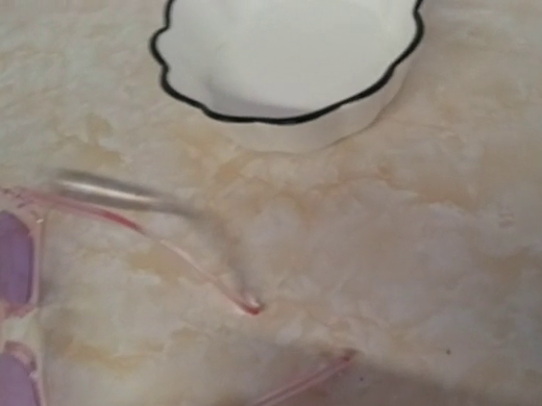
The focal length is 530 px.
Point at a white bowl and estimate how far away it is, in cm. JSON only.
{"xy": [297, 75], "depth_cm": 28.6}
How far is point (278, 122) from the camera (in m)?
0.227
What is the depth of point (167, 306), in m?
0.249
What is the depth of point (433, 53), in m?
0.288
